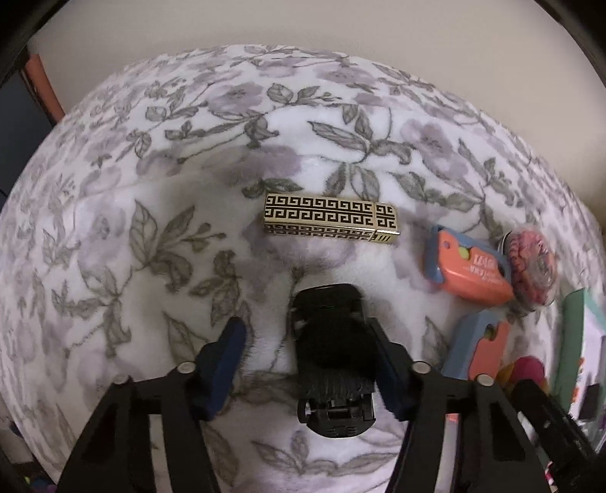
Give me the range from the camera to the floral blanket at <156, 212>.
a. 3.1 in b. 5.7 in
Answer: b.
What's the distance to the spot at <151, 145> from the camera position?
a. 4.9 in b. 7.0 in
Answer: b.
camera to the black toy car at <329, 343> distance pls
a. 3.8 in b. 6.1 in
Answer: a.
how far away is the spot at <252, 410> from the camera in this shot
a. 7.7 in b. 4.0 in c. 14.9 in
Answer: b.
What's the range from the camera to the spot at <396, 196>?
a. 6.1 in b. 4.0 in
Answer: a.
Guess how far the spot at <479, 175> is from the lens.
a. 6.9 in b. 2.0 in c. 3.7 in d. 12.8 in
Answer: a.
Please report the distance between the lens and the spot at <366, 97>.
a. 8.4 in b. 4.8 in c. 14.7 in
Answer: a.
